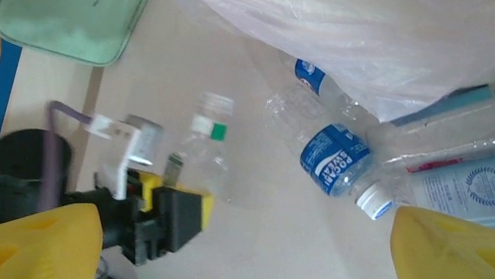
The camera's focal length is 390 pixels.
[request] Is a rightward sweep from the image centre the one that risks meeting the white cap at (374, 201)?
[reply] yes
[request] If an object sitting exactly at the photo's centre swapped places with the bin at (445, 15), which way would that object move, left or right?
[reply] right
